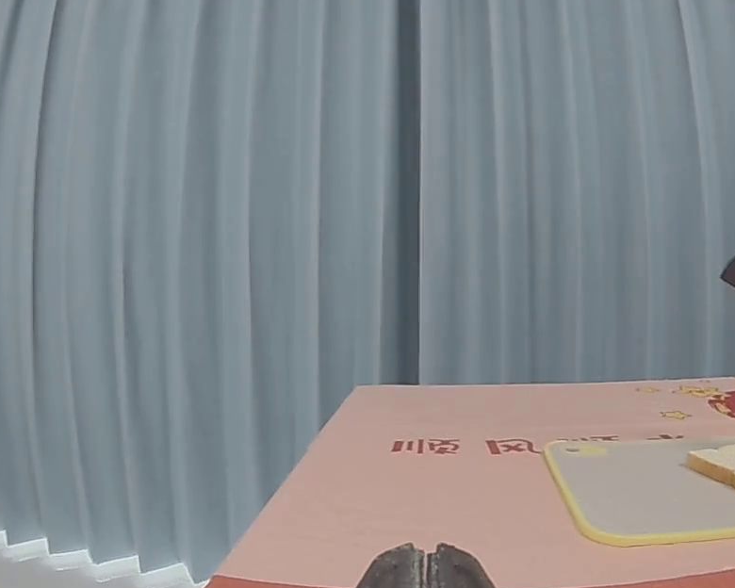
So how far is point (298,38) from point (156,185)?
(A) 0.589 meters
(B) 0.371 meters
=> A
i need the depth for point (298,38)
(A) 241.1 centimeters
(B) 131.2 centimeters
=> B
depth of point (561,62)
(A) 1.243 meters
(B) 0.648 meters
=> A
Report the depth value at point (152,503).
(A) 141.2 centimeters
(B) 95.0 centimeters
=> A
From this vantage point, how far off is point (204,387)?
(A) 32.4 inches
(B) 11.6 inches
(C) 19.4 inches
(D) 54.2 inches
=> D
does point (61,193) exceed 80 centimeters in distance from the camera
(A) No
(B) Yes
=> B
